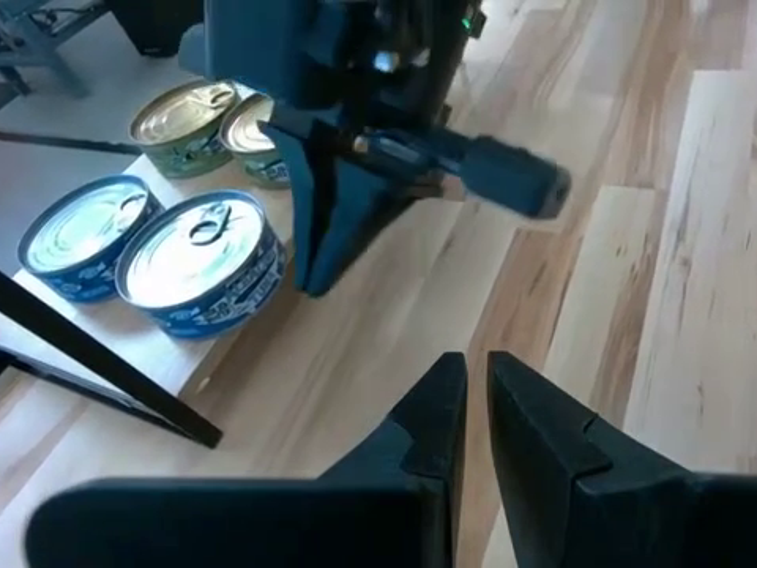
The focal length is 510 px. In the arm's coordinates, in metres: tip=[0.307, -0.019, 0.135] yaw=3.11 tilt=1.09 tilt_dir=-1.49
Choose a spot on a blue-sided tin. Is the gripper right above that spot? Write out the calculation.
Blue-sided tin: pixel (204, 259)
Spot straight below the gripper: (532, 555)
Gap right in the picture ~ -0.149 m
Gap up in the picture ~ 0.134 m
Picture right, in the arm's axes = (cos(yaw), sin(yaw)) = (cos(3.11), sin(3.11)) = (-1.000, 0.032)
Picture up, in the arm's axes = (-sin(yaw), cos(yaw)) = (-0.032, -1.000)
Move = gap right * picture right + gap up * picture up = -0.149 * (-1.000, 0.032) + 0.134 * (-0.032, -1.000) = (0.145, -0.139) m
Target = tip + move = (0.307, -0.019) + (0.145, -0.139) = (0.452, -0.158) m
Length of the move = sqrt(0.145**2 + (-0.139)**2) = 0.201 m
Lined up (within 0.02 m)? 0.201 >= 0.02, so no
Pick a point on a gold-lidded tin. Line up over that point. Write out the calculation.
Gold-lidded tin: pixel (175, 125)
Spot straight below the gripper: (532, 555)
Gap right in the picture ~ -0.216 m
Gap up in the picture ~ 0.280 m
Picture right, in the arm's axes = (cos(yaw), sin(yaw)) = (cos(3.11), sin(3.11)) = (-1.000, 0.032)
Picture up, in the arm's axes = (-sin(yaw), cos(yaw)) = (-0.032, -1.000)
Move = gap right * picture right + gap up * picture up = -0.216 * (-1.000, 0.032) + 0.280 * (-0.032, -1.000) = (0.207, -0.287) m
Target = tip + move = (0.307, -0.019) + (0.207, -0.287) = (0.514, -0.306) m
Length of the move = sqrt(0.207**2 + (-0.287)**2) = 0.354 m
Lined up to begin with (within 0.02 m)? 0.354 >= 0.02, so no
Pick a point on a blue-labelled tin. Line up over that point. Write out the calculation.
Blue-labelled tin: pixel (78, 235)
Spot straight below the gripper: (532, 555)
Gap right in the picture ~ -0.248 m
Gap up in the picture ~ 0.173 m
Picture right, in the arm's axes = (cos(yaw), sin(yaw)) = (cos(3.11), sin(3.11)) = (-1.000, 0.032)
Picture up, in the arm's axes = (-sin(yaw), cos(yaw)) = (-0.032, -1.000)
Move = gap right * picture right + gap up * picture up = -0.248 * (-1.000, 0.032) + 0.173 * (-0.032, -1.000) = (0.242, -0.181) m
Target = tip + move = (0.307, -0.019) + (0.242, -0.181) = (0.549, -0.200) m
Length of the move = sqrt(0.242**2 + (-0.181)**2) = 0.302 m
Lined up to begin with (within 0.02 m)? 0.302 >= 0.02, so no
